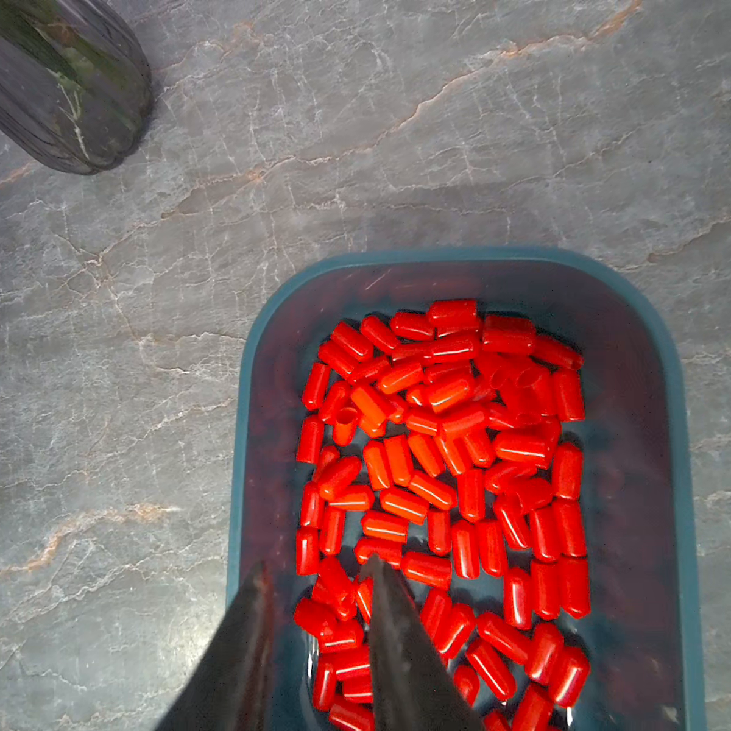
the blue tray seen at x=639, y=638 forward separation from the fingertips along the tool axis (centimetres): 3
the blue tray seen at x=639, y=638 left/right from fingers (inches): right 5
